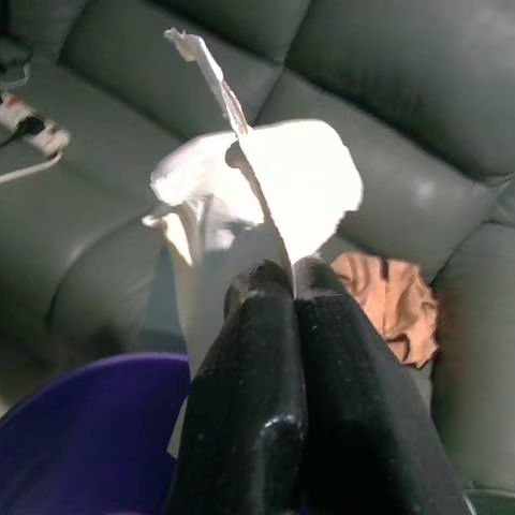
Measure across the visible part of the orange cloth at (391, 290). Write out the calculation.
Real size ≈ 20.7 cm
Endpoints: (364, 253), (436, 351)
Size in pixels = sqrt((436 - 364)^2 + (351 - 253)^2) = 122 px
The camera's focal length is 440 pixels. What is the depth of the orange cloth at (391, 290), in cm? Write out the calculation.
Distance = focal length * real size / size in pixels = 440 * 20.7 / 122 = 74.7 cm
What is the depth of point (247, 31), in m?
0.902
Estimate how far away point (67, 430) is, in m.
0.346
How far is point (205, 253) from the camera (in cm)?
13.7
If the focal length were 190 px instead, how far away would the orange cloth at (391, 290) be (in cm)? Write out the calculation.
Distance = focal length * real size / size in pixels = 190 * 20.7 / 122 = 32.2 cm
